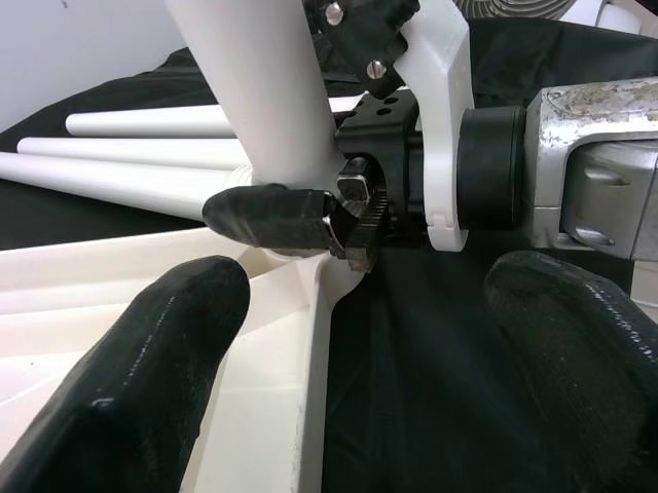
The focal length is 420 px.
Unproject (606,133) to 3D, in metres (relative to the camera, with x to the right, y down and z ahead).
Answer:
(0.079, -0.033, 0.119)

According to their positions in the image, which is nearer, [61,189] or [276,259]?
[276,259]

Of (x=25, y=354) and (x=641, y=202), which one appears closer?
(x=641, y=202)

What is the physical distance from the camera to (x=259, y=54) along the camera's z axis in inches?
5.53

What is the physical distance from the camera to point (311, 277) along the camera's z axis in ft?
0.683

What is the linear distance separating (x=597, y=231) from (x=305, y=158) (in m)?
0.107

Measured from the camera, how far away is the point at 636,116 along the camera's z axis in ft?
0.386

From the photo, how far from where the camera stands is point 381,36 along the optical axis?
4.83 inches

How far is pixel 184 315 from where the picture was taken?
7.0 centimetres

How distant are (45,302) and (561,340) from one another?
27.9 centimetres

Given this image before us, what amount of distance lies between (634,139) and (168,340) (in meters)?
0.132

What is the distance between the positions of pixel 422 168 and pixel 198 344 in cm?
10.9

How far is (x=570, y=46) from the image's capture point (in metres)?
0.433

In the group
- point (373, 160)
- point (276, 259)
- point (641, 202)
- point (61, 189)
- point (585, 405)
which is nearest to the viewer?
point (585, 405)

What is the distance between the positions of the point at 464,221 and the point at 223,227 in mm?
98

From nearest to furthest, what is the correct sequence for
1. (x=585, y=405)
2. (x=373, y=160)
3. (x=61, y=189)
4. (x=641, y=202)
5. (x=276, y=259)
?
(x=585, y=405) < (x=641, y=202) < (x=373, y=160) < (x=276, y=259) < (x=61, y=189)

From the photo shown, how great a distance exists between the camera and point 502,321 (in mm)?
94

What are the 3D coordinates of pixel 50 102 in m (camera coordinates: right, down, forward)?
(-0.350, -0.180, 0.515)

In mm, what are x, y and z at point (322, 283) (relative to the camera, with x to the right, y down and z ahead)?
(-5, 19, 211)

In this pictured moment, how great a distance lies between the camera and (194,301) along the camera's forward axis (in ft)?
0.241

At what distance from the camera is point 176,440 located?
0.064 meters

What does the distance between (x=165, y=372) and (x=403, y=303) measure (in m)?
0.203
